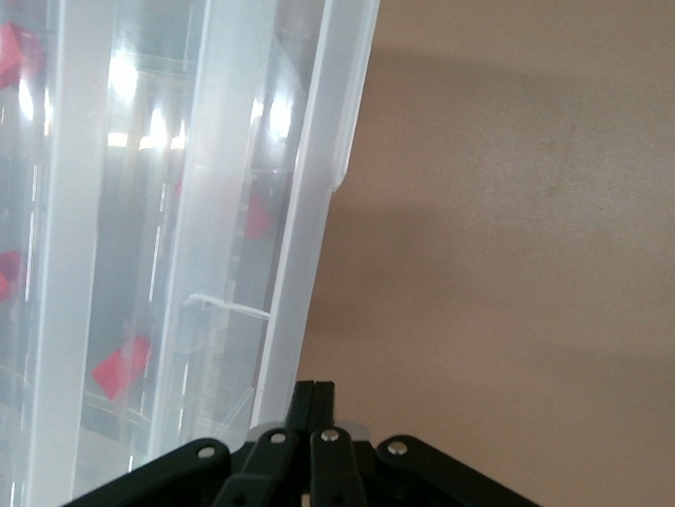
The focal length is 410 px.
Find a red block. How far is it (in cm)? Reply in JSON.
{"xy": [122, 367], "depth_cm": 20.6}
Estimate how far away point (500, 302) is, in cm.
30.7
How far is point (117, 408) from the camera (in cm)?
20.9
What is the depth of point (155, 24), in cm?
18.1
